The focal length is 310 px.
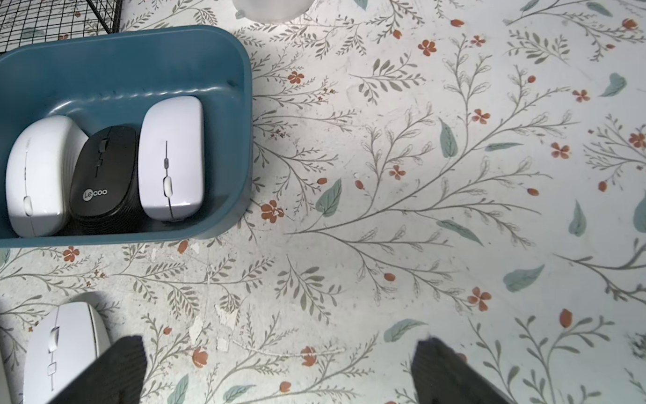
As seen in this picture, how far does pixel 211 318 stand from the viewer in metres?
0.243

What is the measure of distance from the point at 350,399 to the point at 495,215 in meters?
0.167

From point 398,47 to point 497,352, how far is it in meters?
0.248

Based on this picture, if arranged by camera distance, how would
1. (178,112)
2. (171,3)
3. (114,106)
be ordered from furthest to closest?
(171,3) > (114,106) > (178,112)

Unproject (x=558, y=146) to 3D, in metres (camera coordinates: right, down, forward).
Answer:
(0.188, -0.043, 0.279)

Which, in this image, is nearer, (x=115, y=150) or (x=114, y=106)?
(x=115, y=150)

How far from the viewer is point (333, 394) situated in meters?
0.232

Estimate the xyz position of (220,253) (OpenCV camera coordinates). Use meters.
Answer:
(-0.086, 0.039, 0.255)

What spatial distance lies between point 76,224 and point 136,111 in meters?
0.111

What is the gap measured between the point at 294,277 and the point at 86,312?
160 mm

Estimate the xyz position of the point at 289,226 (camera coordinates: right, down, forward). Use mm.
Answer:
(-30, 18, 261)

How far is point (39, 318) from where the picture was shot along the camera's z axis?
0.240 metres

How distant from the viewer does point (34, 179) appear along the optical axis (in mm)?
236

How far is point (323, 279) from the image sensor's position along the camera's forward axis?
251 millimetres

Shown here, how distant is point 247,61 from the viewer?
0.741 ft

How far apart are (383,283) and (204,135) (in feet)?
0.636

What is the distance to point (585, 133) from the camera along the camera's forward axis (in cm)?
28.2

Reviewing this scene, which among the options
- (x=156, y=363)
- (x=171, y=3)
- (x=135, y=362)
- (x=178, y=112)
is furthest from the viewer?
(x=171, y=3)

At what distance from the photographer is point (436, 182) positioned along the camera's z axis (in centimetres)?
27.1

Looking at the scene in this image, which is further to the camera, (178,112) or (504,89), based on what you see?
(504,89)

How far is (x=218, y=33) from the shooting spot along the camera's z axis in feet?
0.765

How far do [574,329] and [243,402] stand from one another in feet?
0.761
